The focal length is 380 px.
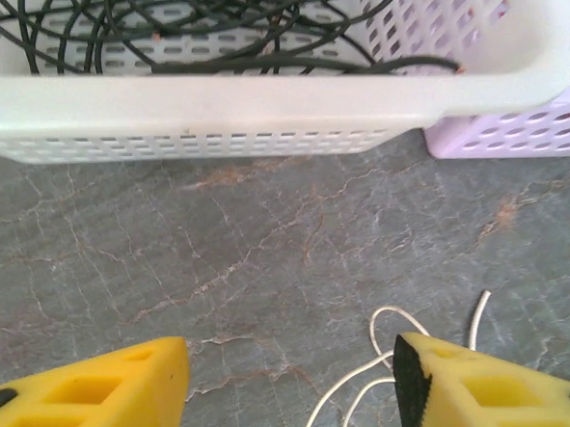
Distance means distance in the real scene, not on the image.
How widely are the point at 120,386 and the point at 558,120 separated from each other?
217mm

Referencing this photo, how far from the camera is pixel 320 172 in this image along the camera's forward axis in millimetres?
214

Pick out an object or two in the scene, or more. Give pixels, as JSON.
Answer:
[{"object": "off-white cable", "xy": [476, 320]}]

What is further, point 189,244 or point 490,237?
point 490,237

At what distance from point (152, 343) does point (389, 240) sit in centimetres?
15.0

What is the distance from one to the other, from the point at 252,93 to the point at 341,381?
0.142 metres

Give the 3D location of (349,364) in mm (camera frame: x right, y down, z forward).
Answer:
(31, 73, 183)

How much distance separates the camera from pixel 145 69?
20.8 centimetres

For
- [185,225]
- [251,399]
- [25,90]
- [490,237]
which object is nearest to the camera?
[25,90]

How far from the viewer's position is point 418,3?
0.603 feet

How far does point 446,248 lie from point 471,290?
26 mm

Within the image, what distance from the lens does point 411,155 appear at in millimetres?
226

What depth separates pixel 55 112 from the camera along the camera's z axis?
92 millimetres

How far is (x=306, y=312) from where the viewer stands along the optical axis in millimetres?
188

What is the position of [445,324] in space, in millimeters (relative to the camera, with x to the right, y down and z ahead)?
(83, 57, 196)

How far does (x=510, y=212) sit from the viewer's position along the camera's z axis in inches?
8.80

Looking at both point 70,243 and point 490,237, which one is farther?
point 490,237

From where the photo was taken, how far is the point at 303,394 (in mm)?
175
